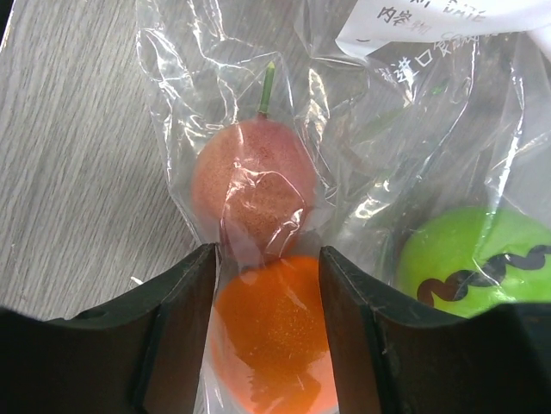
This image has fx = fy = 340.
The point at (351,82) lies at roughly 0.183 m from the camera.
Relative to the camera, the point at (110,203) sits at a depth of 0.179 m.
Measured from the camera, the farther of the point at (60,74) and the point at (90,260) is the point at (90,260).
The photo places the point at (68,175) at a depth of 0.171 m.
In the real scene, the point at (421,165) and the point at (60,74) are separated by 0.199 m, point to point.
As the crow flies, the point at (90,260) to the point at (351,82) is 0.173 m.
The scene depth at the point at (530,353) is 0.032 m.
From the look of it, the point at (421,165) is 0.204 m from the camera.
